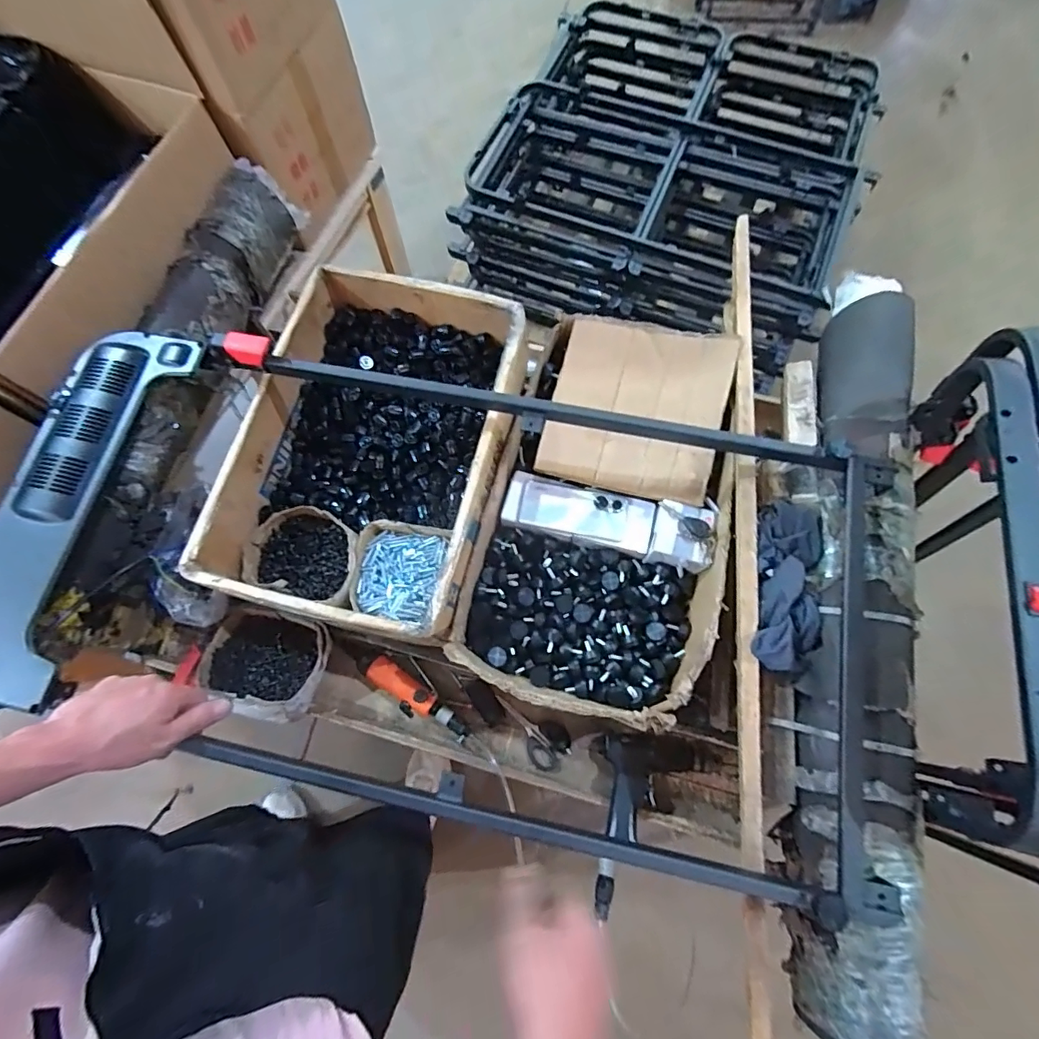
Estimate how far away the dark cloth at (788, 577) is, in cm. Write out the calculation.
Edge pixels: (791, 500), (784, 674)
True size across the view ≈ 21.9 cm
Size in the image = √((791 − 784)² + (674 − 500)²) = 174 px
Focal length ≈ 490 px
Depth = focal length × true size ÷ size in the image = 490 × 21.9 ÷ 174 = 61.7 cm
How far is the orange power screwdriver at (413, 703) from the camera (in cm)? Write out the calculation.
Edge pixels: (360, 655), (464, 741)
True size across the view ≈ 20.5 cm
Size in the image = √((464 − 360)² + (741 − 655)²) = 135 px
Depth = focal length × true size ÷ size in the image = 490 × 20.5 ÷ 135 = 74.4 cm
